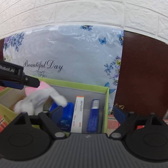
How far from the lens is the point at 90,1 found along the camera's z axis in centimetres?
19.3

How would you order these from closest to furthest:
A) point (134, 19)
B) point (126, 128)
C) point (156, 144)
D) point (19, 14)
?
point (156, 144)
point (126, 128)
point (134, 19)
point (19, 14)

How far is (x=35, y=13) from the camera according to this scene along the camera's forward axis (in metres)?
0.240

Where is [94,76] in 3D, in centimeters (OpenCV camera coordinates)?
(2.6, -2.1, 25.3)

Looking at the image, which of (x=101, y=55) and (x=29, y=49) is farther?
(x=29, y=49)

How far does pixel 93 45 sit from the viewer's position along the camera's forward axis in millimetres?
223

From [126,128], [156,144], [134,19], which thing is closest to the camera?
[156,144]

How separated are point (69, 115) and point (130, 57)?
19.7cm

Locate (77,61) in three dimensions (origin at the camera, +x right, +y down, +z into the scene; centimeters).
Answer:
(-1.8, -5.9, 25.0)

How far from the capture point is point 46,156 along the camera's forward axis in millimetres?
36

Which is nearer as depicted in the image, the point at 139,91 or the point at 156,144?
the point at 156,144

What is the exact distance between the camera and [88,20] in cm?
22.1

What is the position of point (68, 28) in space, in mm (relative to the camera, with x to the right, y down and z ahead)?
(-42, -145, 222)

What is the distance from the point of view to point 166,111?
0.231 meters

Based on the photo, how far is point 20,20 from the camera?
0.858 feet

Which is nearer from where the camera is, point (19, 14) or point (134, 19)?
point (134, 19)

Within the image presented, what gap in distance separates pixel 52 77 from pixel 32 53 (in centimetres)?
10.8

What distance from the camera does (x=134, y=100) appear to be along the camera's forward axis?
9.85 inches

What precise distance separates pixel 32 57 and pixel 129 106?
0.347 metres

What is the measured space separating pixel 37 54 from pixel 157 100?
40.6 cm

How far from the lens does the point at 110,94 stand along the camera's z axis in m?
0.260

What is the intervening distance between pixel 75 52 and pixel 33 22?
8.27 inches

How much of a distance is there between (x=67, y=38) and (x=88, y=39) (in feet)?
0.187
